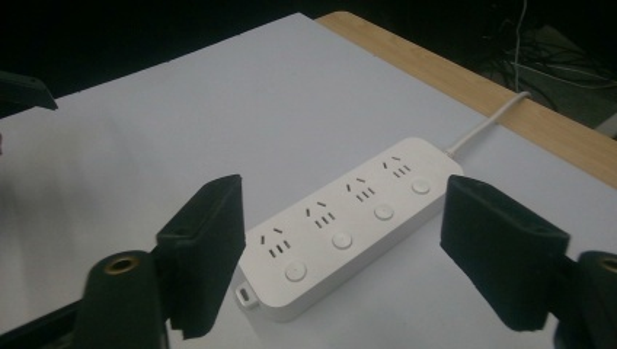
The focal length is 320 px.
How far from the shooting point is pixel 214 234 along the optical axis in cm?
7.4

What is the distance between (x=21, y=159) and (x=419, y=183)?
429 mm

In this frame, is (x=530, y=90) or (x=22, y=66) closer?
(x=22, y=66)

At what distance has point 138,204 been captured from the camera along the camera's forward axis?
0.308 metres

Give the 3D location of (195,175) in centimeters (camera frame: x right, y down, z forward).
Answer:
(-11.6, 0.0, 32.9)

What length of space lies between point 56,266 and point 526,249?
1.100 ft

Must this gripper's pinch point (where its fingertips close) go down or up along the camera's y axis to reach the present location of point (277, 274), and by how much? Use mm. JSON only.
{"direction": "down", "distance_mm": 61}

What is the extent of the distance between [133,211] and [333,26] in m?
0.450

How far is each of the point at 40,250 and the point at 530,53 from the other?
6.927ft

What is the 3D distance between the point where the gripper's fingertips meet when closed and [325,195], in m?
0.152

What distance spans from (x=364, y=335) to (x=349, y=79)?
316 mm

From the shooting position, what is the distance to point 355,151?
338 millimetres

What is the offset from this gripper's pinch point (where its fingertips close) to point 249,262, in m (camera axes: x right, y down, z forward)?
(-0.051, 0.055, 0.117)

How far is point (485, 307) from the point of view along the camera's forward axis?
22.9 cm

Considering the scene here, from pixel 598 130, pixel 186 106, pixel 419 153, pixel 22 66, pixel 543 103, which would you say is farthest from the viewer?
pixel 543 103

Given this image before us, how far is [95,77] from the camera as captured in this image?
483 mm

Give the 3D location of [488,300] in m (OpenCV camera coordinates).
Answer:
(0.047, 0.032, 0.081)

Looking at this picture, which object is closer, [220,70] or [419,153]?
[419,153]

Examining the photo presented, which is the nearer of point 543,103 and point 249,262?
point 249,262

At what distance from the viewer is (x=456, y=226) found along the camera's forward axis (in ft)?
0.305

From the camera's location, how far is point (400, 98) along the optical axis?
391 millimetres

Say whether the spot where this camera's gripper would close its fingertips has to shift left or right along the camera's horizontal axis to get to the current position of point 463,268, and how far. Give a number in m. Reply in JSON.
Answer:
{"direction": "right", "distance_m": 0.036}

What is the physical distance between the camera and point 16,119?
1.323 ft

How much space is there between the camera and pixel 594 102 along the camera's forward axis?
1392 mm

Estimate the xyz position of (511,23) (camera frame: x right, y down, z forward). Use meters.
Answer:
(1.034, -0.767, 1.585)

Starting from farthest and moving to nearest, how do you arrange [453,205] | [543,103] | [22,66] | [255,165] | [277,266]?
[543,103] > [22,66] > [255,165] > [277,266] > [453,205]

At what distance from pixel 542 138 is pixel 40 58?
661mm
